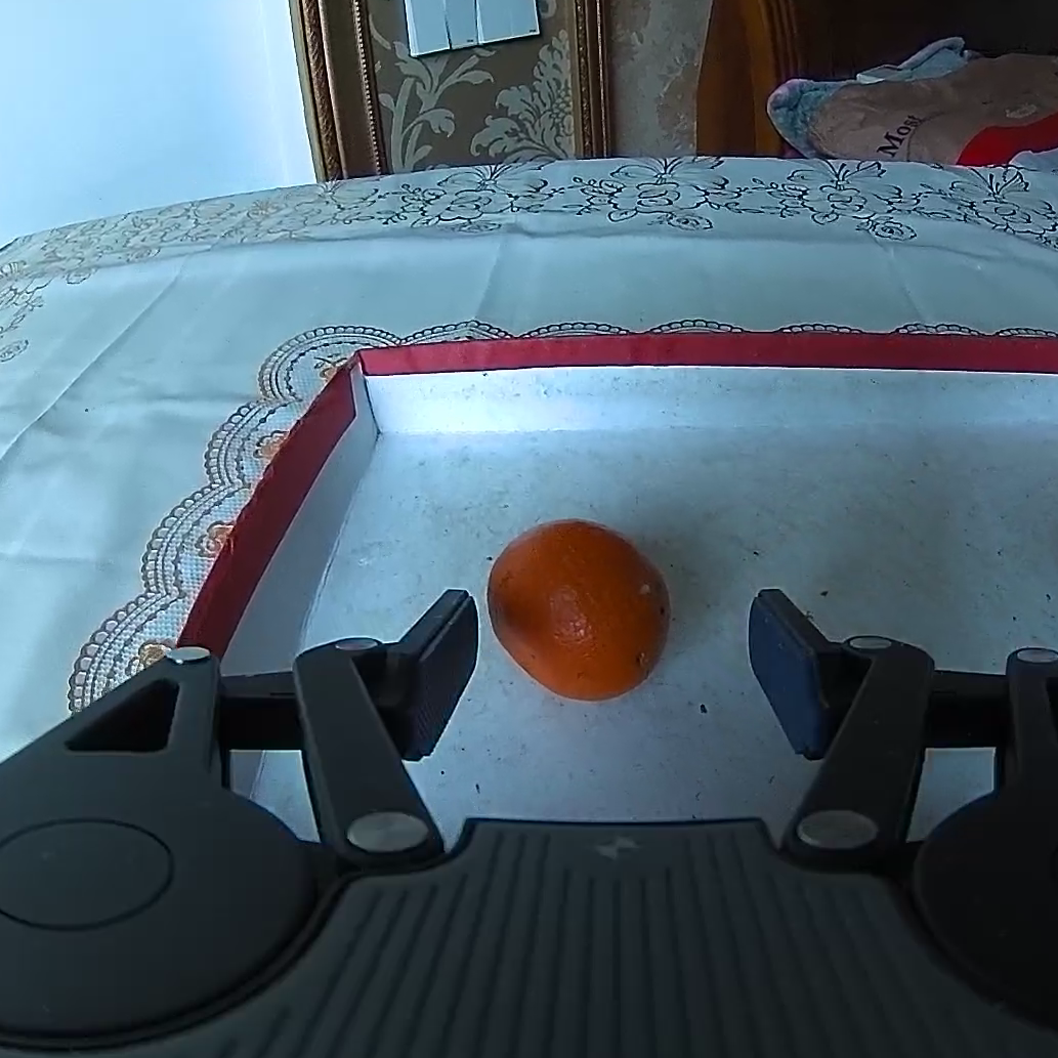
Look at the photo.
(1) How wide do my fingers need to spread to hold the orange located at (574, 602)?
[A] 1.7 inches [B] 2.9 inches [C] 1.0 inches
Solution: [A]
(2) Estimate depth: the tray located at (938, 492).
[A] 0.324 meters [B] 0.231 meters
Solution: [B]
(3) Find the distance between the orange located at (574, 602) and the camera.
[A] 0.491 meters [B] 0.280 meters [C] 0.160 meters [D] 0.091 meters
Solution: [C]
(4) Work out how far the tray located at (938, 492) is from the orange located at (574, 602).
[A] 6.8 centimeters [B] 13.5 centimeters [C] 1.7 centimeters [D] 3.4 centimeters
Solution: [B]
